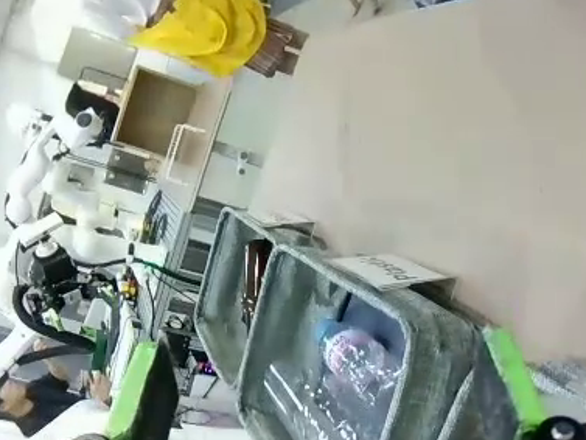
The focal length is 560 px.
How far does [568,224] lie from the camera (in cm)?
39.8

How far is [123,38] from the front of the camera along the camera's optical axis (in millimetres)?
2344

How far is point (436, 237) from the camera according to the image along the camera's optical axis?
553 millimetres

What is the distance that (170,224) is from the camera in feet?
8.04

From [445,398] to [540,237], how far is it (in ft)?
0.49

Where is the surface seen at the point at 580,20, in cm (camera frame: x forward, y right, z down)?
(42.4, 24.9, -17.1)

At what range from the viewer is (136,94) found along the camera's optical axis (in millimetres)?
2533

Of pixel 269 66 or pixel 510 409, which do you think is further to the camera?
pixel 269 66

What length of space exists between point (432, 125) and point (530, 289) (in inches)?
9.79

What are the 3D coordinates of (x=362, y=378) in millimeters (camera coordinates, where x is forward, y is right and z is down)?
(517, 65, 150)

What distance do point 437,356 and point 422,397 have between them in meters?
0.03

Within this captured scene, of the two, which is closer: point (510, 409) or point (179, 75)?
point (510, 409)

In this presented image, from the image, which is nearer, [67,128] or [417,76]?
[417,76]

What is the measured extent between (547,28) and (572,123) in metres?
0.11

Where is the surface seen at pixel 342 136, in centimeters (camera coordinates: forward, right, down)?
(81.4, 7.2, -12.2)

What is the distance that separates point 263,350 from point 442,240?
0.25 meters

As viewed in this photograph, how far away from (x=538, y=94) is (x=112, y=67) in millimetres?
5761

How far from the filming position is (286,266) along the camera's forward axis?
64.1 cm

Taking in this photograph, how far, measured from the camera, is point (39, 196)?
2.19 meters

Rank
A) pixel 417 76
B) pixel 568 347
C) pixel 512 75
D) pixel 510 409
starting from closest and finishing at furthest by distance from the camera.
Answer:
pixel 510 409
pixel 568 347
pixel 512 75
pixel 417 76

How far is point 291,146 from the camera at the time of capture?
991 mm

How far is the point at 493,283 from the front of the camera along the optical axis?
0.46 meters

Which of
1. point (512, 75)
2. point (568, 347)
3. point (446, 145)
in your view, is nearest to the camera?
point (568, 347)
